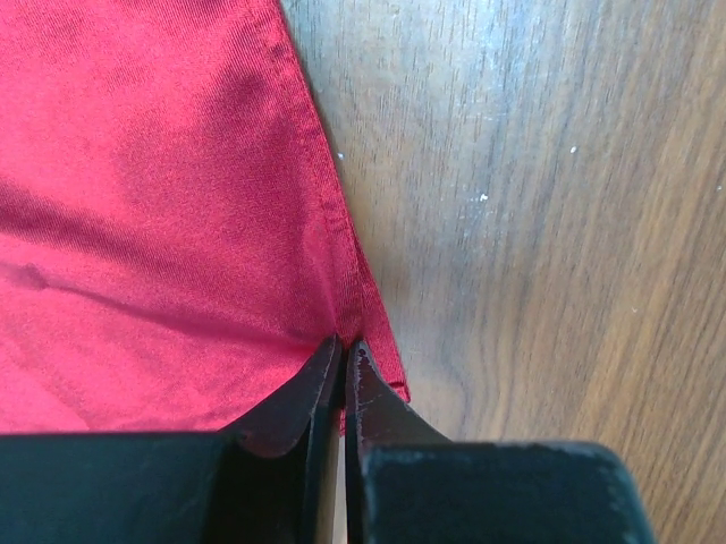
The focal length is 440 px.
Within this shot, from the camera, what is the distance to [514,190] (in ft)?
0.466

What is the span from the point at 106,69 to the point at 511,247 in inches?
5.26

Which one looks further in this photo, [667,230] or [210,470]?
[667,230]

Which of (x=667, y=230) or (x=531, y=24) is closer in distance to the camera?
(x=531, y=24)

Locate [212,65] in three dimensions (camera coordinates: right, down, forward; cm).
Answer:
(-4.3, -5.8, 12.0)

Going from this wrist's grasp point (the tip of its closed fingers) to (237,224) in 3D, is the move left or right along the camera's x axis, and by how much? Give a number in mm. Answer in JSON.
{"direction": "left", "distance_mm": 34}

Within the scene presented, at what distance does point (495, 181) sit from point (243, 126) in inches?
3.10

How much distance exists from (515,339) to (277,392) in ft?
0.330

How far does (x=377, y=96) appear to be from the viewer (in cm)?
13.0

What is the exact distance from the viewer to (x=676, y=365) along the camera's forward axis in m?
0.170

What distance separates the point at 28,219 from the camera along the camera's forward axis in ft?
0.458

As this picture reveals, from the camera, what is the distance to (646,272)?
0.154m

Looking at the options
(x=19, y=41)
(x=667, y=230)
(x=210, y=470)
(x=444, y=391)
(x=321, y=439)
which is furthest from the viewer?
(x=444, y=391)

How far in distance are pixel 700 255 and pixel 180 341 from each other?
0.608 feet

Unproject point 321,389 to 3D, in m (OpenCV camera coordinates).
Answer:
(-0.011, 0.025, 0.098)

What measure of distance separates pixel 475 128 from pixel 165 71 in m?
0.091

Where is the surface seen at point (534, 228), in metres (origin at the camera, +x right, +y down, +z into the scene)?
(0.055, -0.016, 0.147)

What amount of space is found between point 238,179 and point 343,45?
4.9 cm

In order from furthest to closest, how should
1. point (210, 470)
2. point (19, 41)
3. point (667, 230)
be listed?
point (667, 230) → point (19, 41) → point (210, 470)

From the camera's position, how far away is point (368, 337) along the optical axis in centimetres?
15.5

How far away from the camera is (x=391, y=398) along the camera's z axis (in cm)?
9.3

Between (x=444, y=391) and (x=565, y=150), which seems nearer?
(x=565, y=150)

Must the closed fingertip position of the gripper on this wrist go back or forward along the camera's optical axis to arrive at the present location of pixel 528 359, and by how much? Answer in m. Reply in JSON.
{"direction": "forward", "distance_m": 0.020}

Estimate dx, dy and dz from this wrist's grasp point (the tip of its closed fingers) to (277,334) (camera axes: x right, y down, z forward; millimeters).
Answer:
(-24, -4, 7)

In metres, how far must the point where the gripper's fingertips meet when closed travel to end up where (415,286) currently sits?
0.032

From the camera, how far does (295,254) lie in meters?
0.144

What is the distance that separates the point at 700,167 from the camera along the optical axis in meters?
0.140
